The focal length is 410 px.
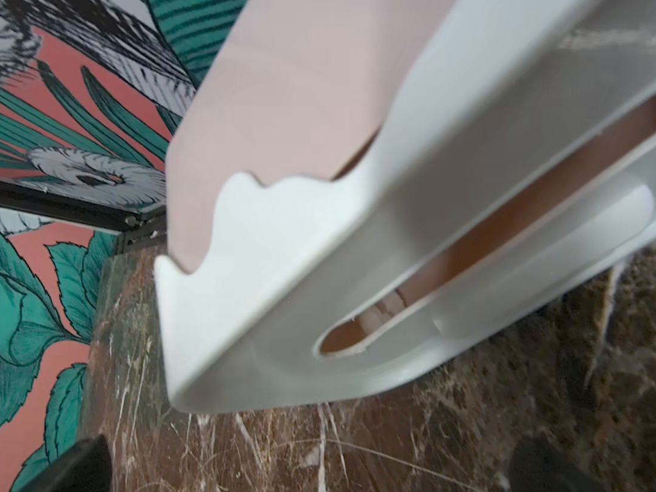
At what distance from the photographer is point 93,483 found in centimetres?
8.8

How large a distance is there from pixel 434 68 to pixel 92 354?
598mm

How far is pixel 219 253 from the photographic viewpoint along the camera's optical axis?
4.26 inches

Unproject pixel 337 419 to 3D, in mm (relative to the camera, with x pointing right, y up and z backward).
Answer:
(4, -87, -224)

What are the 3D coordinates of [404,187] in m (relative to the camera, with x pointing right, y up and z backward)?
(0.014, 0.010, -0.074)

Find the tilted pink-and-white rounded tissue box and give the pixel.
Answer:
(328, 43)

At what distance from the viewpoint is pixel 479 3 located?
0.207 ft

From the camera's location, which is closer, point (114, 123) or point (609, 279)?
point (609, 279)

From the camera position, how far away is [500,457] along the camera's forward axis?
165 mm

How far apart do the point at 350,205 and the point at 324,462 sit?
188mm

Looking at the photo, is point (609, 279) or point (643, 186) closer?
point (643, 186)

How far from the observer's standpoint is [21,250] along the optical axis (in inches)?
21.52

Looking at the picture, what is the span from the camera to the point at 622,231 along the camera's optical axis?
138 mm

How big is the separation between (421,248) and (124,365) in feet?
1.48

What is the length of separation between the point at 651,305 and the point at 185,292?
150 millimetres

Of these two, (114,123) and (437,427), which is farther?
(114,123)

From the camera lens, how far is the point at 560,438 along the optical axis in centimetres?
15.2

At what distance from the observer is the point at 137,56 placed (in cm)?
25.3
